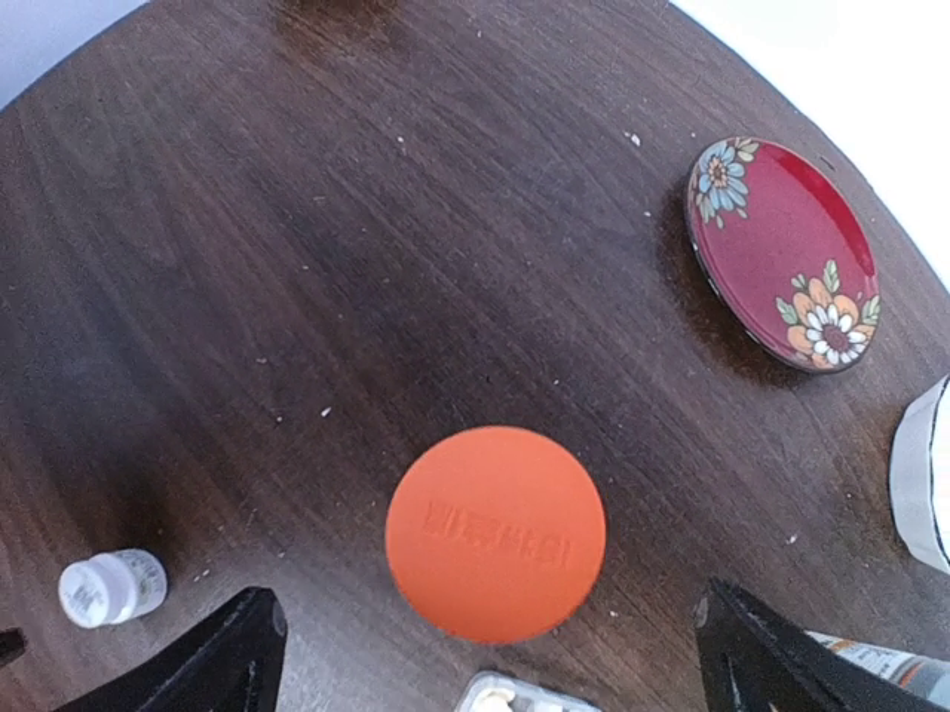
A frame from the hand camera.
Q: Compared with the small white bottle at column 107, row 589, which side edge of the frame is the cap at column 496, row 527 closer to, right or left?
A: right
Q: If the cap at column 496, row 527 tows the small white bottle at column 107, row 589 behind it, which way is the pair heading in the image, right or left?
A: right
